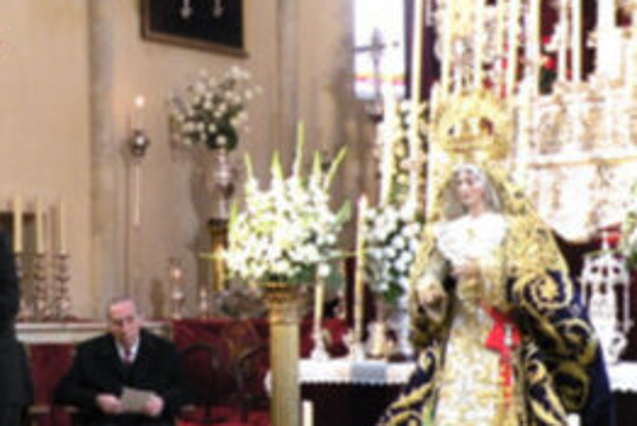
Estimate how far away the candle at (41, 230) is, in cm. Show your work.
Edges: (39, 198), (41, 255)
Physical size ≈ 32.5 cm
Size in pixels = √((41 - 39)² + (255 - 198)²) = 57 px
Focal length ≈ 1580 px
Depth = focal length × physical size / size in pixels = 1580 × 32.5 / 57 = 900.9 cm
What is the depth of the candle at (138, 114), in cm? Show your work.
Edges: (139, 94), (136, 130)
Physical size ≈ 22.3 cm
Size in pixels = √((139 - 136)² + (130 - 94)²) = 36 px
Depth = focal length × physical size / size in pixels = 1580 × 22.3 / 36 = 978.7 cm
